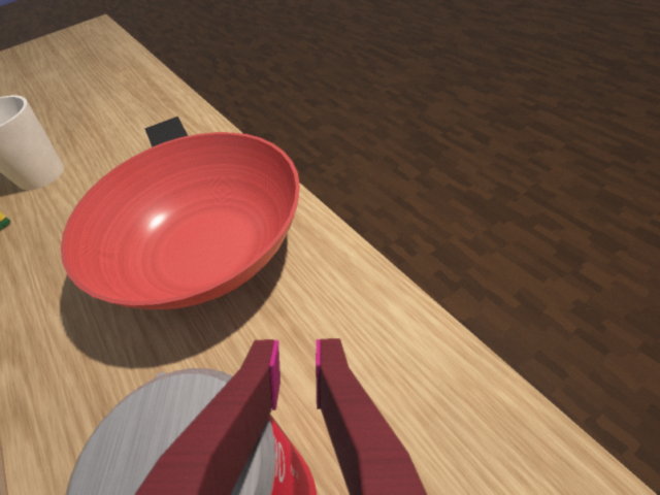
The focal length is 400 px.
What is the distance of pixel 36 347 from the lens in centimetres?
30.5

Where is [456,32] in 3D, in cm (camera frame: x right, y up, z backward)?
(65.4, 111.2, -206.3)

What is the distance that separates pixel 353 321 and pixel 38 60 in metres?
0.736

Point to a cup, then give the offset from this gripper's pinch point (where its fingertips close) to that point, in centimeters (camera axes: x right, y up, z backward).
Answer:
(26, 146), offset (-29.4, 14.6, -24.7)

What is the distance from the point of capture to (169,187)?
1.215 ft

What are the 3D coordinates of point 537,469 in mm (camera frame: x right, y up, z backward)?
(112, -120, -216)

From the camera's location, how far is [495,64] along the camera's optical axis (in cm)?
181.6

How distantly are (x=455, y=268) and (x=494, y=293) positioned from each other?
12.4 centimetres

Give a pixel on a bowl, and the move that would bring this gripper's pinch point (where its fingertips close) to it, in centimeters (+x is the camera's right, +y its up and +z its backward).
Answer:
(182, 221), offset (-12.4, 6.8, -21.2)

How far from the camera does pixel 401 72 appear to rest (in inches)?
73.63

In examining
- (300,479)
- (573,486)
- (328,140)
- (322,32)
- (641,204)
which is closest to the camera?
(300,479)

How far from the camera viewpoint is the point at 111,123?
0.508m

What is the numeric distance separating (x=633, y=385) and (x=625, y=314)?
186mm

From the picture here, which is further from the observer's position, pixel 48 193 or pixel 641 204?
pixel 641 204

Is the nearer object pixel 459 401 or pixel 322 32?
pixel 459 401

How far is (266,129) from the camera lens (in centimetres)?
170.4

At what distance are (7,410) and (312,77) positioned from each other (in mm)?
1918

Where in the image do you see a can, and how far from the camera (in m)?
[160,423], 0.145 m

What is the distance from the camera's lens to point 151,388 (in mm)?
155

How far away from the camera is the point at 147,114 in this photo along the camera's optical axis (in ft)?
1.675
